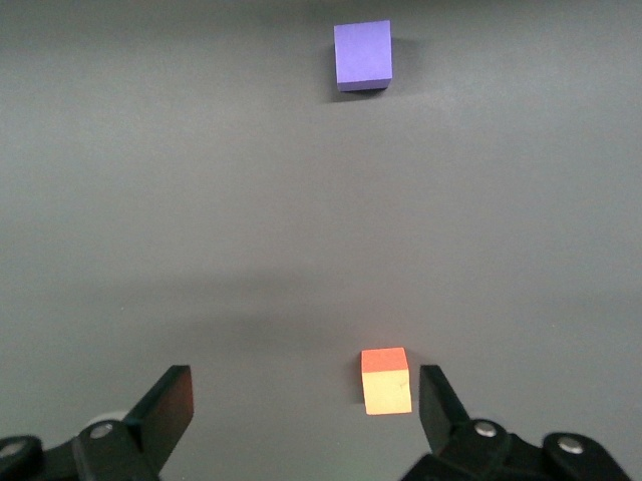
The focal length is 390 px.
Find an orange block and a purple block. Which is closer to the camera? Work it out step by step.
Orange block: pixel (384, 366), depth ≈ 51.4 cm
Purple block: pixel (362, 44), depth ≈ 42.6 cm
Depths: 42.6 < 51.4
Closer to the camera: purple block
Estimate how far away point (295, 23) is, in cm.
47.7
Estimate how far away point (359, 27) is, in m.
0.42
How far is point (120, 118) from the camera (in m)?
0.52
